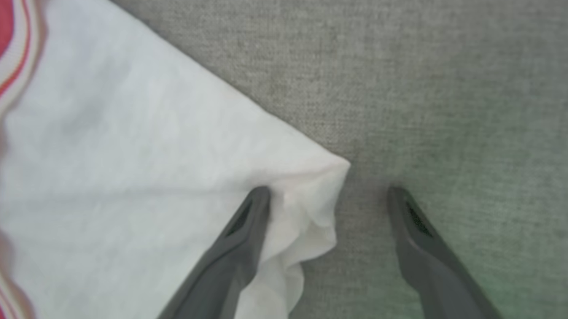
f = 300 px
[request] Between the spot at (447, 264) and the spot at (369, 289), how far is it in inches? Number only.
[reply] 1.2
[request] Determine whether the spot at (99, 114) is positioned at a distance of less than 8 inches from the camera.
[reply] yes
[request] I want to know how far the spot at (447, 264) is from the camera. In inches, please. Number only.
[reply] 2.7
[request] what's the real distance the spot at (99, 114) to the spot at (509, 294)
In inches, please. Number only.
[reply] 5.6
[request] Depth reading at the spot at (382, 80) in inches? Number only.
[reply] 3.3
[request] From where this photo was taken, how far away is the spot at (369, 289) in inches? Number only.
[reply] 3.5
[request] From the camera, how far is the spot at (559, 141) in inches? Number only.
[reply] 2.9
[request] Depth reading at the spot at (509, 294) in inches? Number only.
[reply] 3.1
